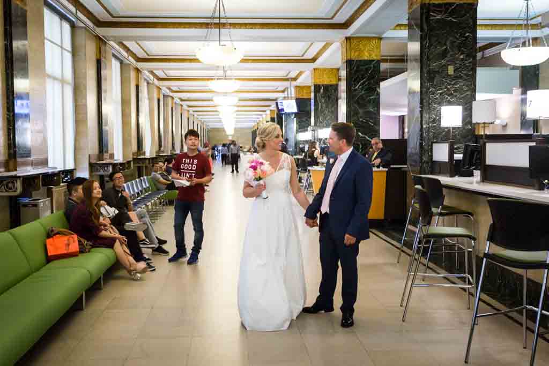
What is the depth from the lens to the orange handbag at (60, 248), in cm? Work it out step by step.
Edge pixels: (45, 247), (79, 247)
Real size across the view: about 30.4 cm
Size in pixels = 79 - 45 = 34 px
Focal length: about 520 px
Distance from the camera = focal length * real size / size in pixels = 520 * 30.4 / 34 = 464.9 cm
